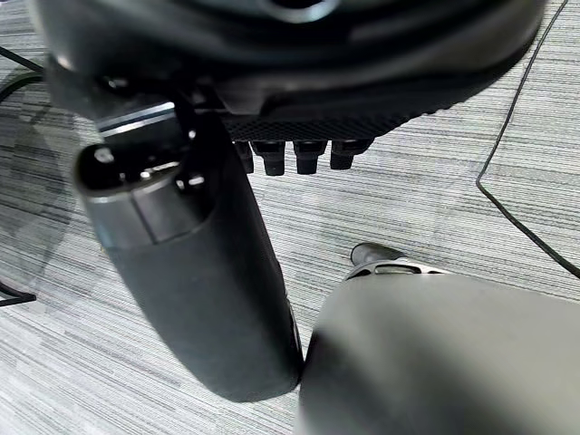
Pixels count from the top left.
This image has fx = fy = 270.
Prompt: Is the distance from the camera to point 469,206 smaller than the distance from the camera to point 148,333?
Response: Yep.

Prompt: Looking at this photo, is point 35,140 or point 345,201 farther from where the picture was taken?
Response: Point 35,140.

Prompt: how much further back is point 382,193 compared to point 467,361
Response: 449 mm.

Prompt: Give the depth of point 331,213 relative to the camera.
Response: 613 mm.

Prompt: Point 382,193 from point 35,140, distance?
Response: 1097 mm.

